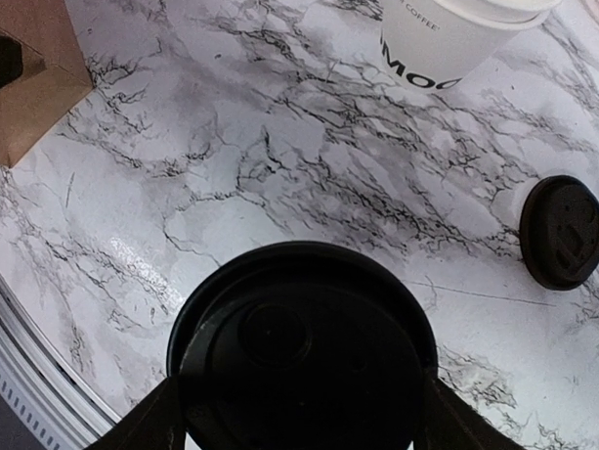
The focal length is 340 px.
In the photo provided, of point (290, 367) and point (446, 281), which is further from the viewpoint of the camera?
point (446, 281)

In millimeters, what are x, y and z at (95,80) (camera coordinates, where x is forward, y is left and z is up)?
(233, 174, 123)

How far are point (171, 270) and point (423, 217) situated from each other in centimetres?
17.7

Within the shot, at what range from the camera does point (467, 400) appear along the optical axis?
209 mm

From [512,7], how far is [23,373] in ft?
1.445

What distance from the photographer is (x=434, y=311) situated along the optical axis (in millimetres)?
213

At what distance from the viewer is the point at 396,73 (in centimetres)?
20.6

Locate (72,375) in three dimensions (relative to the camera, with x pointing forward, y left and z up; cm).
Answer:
(22.6, 19.6, -13.0)

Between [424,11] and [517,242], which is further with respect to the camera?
[517,242]

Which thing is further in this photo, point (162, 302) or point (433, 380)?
point (162, 302)

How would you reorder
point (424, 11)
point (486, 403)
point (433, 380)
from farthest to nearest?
point (486, 403), point (424, 11), point (433, 380)

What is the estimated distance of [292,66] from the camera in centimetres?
22.5

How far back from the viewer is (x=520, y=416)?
20.5cm

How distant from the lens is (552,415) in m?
0.203

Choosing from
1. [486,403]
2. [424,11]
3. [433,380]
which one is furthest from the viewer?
[486,403]

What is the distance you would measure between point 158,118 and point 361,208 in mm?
160

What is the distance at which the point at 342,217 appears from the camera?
0.219 meters

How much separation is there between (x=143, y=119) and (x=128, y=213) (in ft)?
0.236

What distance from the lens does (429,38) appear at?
144 millimetres

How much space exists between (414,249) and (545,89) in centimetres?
18.3

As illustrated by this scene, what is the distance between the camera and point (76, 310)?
0.226 meters

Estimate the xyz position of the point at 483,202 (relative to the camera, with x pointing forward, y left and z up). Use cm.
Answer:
(21.4, -13.0, 1.6)

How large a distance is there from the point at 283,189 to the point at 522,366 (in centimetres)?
22.8
